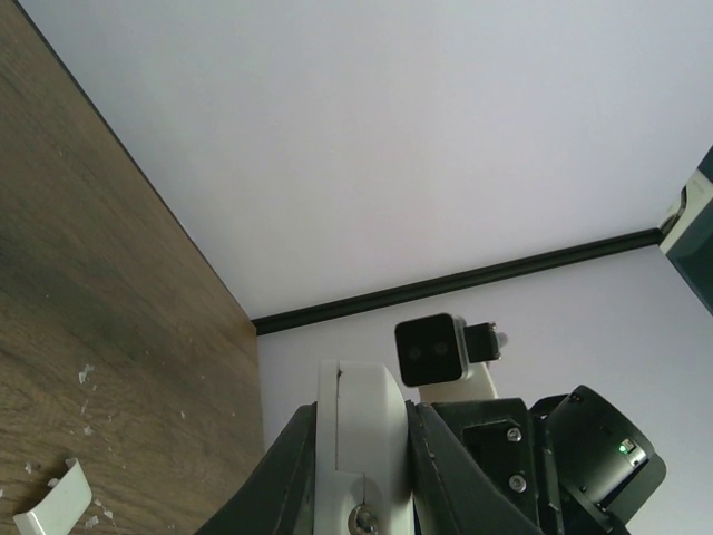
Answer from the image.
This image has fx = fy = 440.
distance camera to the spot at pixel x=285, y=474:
2.5in.
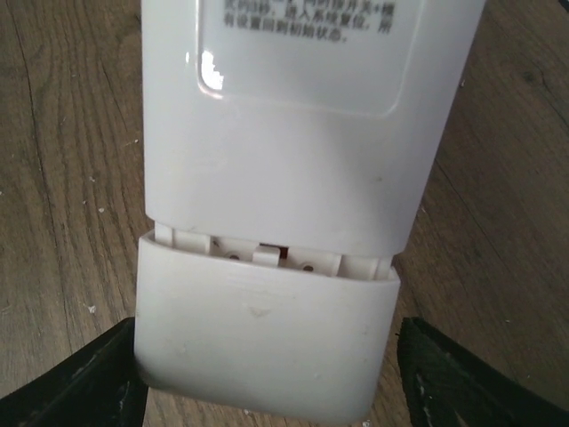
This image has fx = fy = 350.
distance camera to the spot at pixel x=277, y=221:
2.5in.
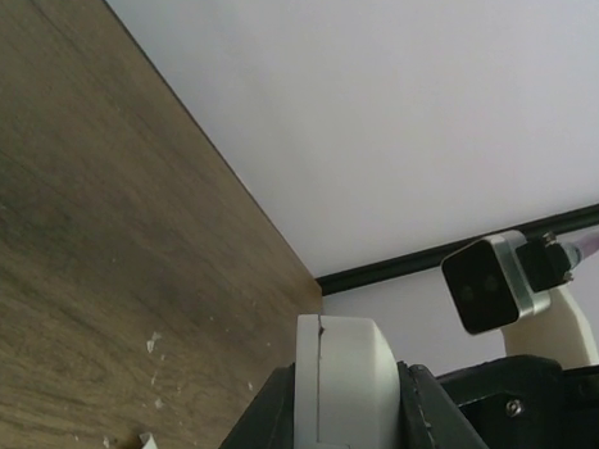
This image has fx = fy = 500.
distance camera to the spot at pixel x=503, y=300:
8.8in.
